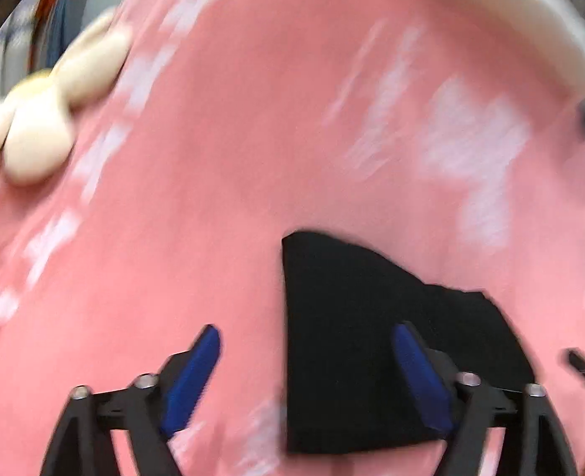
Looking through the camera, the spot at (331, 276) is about 0.21 meters away.
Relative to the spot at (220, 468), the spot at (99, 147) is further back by 0.17 meters.
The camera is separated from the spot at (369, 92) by 0.29 meters.
